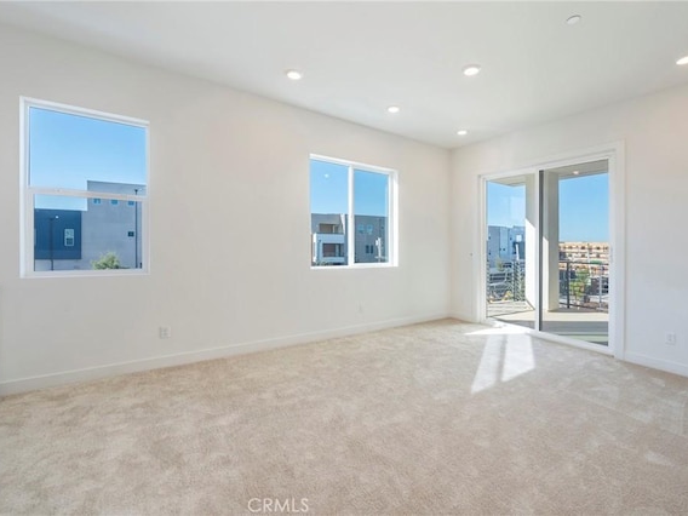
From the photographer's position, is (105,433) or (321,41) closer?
(105,433)

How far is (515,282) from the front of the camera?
5146 mm

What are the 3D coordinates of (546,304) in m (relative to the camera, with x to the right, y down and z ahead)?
(2.68, 0.62, 4.45)

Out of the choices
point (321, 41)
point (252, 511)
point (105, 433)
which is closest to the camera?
point (252, 511)

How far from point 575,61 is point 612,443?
2.95m

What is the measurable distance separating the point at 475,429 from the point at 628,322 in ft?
8.48

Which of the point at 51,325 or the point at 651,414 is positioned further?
the point at 51,325

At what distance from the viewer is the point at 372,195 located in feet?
16.5

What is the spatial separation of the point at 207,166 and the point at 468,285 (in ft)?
13.4

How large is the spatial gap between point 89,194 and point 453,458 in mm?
3508

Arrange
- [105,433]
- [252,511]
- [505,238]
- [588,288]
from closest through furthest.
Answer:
[252,511] → [105,433] → [588,288] → [505,238]

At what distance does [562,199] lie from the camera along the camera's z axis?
4.28 m

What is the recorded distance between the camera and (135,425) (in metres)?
2.30

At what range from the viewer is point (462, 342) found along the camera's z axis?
13.8ft

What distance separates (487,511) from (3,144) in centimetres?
400

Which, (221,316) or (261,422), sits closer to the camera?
(261,422)

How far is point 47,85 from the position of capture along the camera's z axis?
285 centimetres

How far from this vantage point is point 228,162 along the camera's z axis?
366 centimetres

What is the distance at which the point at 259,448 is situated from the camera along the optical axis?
2029mm

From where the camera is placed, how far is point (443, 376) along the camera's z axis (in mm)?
3121

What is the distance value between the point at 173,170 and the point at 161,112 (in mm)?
544

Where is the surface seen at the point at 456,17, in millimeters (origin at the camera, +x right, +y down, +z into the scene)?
(789, -1686, 2383)

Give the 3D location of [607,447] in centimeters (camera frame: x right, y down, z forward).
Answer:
(157, 113, 199)
